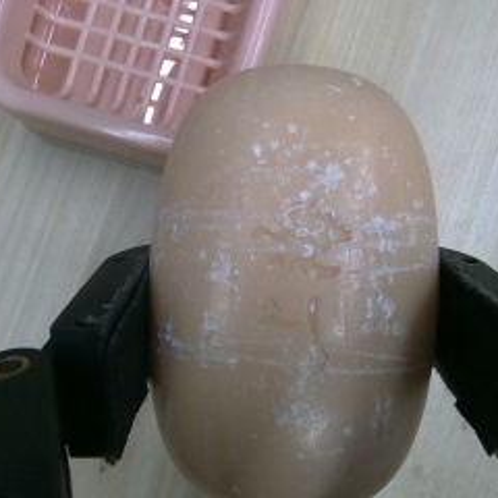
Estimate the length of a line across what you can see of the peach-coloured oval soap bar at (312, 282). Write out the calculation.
Actual size ≈ 5.2 cm
Edge pixels: (152, 282), (436, 282)
Apparent size = 436 - 152 = 284 px
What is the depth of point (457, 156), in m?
0.162
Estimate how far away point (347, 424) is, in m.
0.074
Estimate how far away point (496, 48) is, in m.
0.163
